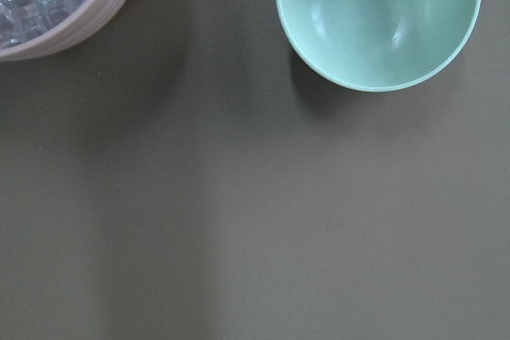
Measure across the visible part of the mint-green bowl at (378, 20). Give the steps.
True size ≈ 12.8 cm
Edge pixels: (281, 21), (475, 21)
Size in pixels = 475 − 281 = 194 px
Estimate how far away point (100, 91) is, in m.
0.341
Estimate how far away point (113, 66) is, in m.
0.341
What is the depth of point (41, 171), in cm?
34.4
